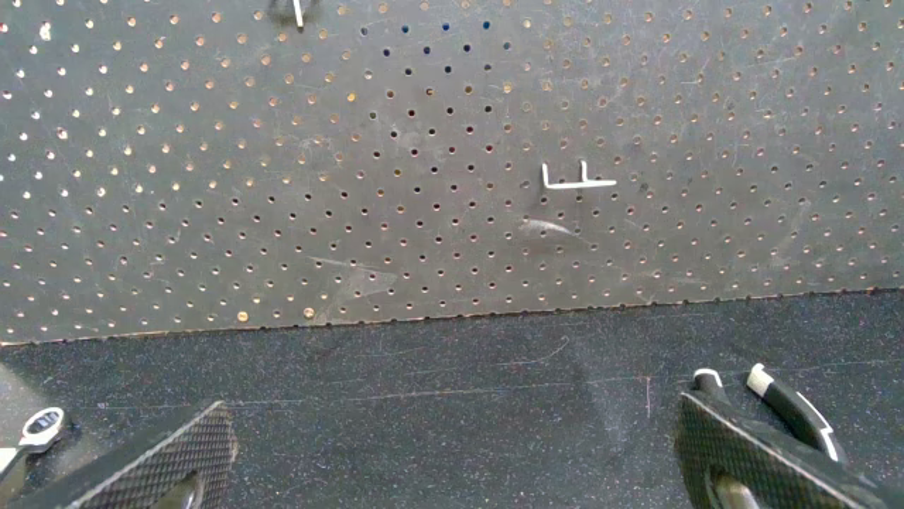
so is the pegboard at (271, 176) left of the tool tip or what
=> Yes
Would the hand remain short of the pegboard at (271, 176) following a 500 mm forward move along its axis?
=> No
